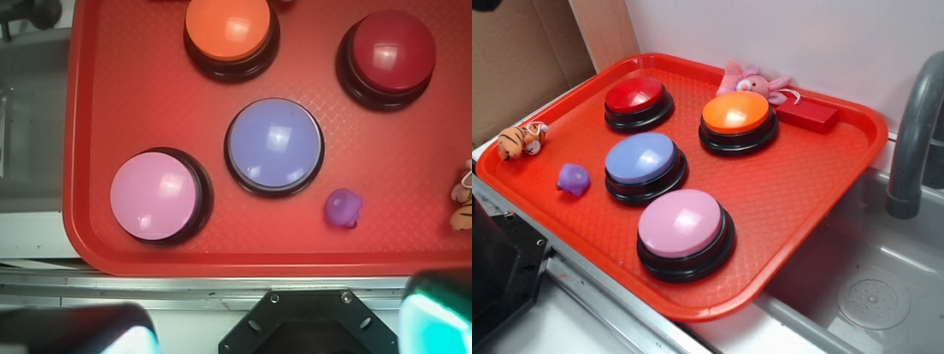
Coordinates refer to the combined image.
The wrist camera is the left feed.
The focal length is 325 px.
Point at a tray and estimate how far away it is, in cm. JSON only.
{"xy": [83, 114], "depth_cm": 26.7}
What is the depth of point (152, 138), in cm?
27.2
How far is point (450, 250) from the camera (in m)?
0.276
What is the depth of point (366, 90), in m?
0.264
